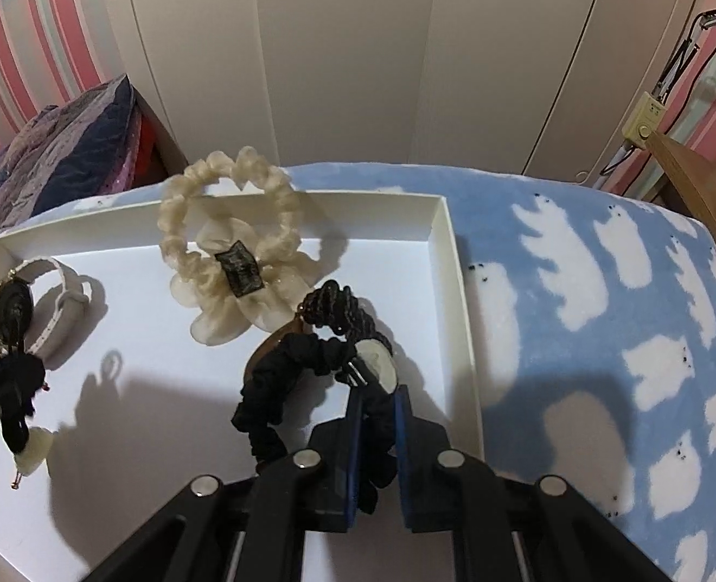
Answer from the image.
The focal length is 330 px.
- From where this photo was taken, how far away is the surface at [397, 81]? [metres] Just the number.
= 0.753
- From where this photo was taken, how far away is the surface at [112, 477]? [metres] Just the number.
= 0.111
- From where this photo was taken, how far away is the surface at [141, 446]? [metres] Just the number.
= 0.120
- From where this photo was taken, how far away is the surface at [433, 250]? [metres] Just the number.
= 0.162
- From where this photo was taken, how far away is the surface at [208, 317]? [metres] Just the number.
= 0.141
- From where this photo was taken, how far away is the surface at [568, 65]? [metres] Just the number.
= 0.622
